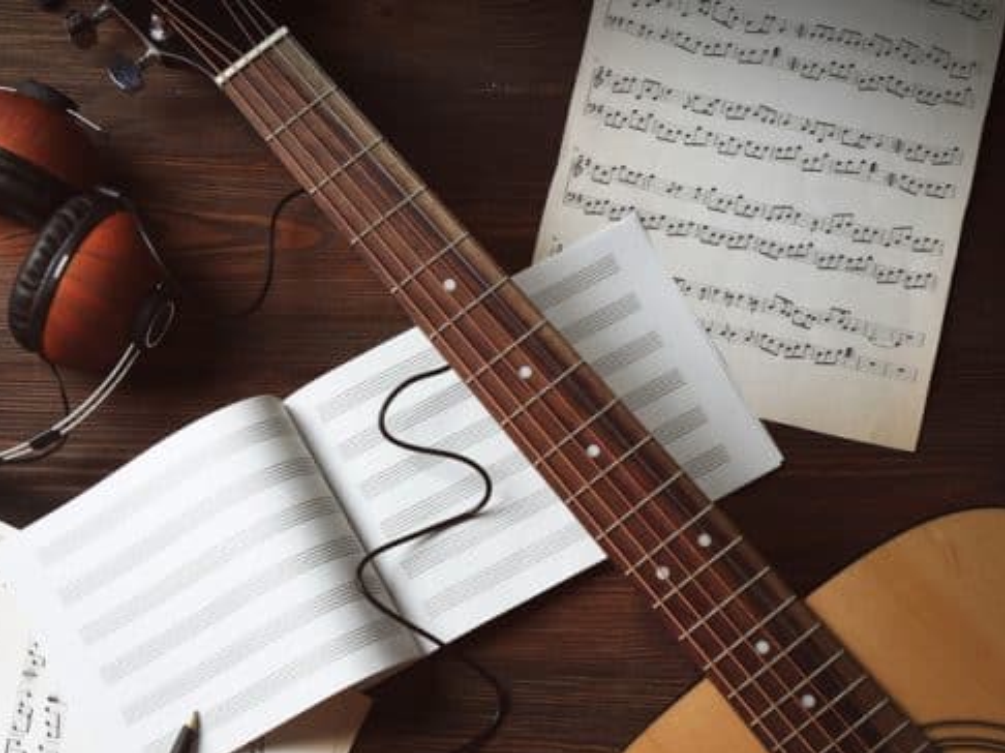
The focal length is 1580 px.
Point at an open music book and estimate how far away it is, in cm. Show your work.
Pixel: (329, 493)
Edges: (63, 654), (708, 344)
Span in the image = √((708 - 63)² + (654 - 344)²) = 716 px
Actual span ≈ 32.0 cm
Depth = focal length × actual span / span in the image = 1580 × 32.0 / 716 = 70.6 cm
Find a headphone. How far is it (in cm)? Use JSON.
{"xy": [54, 284], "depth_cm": 67.2}
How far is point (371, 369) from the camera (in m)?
0.720
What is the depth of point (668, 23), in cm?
74.1
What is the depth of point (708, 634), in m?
0.640
